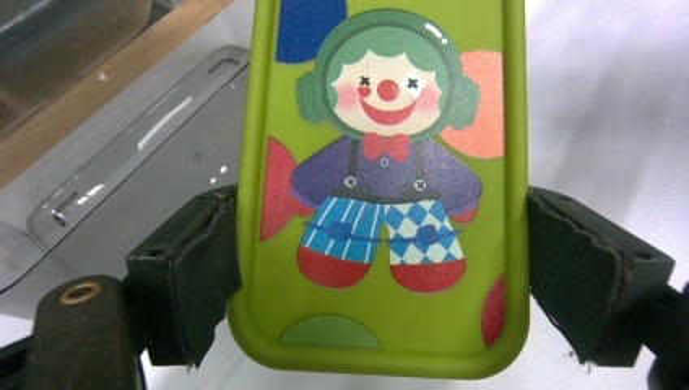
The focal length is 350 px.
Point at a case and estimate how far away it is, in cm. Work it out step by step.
Pixel: (381, 212)
Endpoints: (239, 189), (525, 189)
Size in the image = 525 - 239 = 286 px
Real size ~ 6.8 cm
Distance = focal length * real size / size in the image = 350 * 6.8 / 286 = 8.3 cm
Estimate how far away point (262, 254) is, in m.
0.084
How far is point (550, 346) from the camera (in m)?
0.170
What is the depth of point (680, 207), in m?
0.195
